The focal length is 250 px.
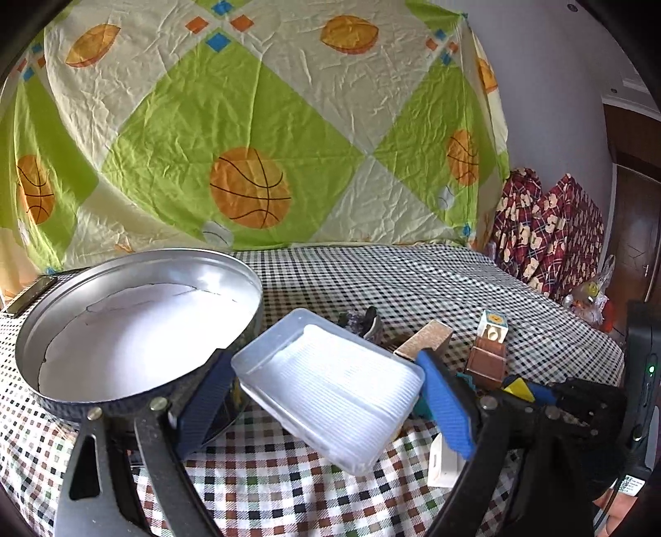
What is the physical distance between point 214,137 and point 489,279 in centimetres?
61.8

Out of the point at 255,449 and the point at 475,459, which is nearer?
the point at 475,459

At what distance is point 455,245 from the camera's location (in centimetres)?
64.7

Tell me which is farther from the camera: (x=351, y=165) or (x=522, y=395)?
(x=351, y=165)

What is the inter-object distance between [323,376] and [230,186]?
42.0cm

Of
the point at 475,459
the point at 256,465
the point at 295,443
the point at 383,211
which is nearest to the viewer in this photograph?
the point at 475,459

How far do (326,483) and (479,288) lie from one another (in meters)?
0.438

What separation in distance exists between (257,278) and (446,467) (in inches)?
8.63

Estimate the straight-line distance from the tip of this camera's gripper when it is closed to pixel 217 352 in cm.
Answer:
5.5

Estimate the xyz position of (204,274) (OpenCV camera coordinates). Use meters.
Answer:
(-0.156, -0.010, 0.307)

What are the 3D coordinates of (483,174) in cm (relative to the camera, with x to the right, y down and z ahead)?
(50.2, -33.8, 62.1)

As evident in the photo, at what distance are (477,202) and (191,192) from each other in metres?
0.721

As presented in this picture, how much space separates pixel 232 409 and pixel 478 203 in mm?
765

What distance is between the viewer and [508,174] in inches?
25.31

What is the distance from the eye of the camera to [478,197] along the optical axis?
0.609 metres

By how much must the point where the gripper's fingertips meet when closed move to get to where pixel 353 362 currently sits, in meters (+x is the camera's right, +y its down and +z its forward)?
(0.014, 0.001, -0.021)

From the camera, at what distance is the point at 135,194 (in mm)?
363

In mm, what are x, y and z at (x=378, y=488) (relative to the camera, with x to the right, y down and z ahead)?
(35, 130, 118)

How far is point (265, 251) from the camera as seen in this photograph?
51.7cm

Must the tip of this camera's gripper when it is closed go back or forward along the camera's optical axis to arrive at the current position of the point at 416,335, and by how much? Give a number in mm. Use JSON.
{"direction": "forward", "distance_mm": 79}

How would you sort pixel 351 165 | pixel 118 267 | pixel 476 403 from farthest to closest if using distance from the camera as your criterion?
pixel 351 165, pixel 118 267, pixel 476 403

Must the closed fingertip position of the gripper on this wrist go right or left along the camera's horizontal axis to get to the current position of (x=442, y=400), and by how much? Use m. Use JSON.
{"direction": "right", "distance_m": 0.046}

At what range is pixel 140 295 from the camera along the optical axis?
0.283 m

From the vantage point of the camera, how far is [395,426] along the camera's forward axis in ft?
0.284

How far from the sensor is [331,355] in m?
0.113

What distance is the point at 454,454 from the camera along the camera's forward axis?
118 millimetres

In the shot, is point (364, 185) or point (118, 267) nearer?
point (118, 267)
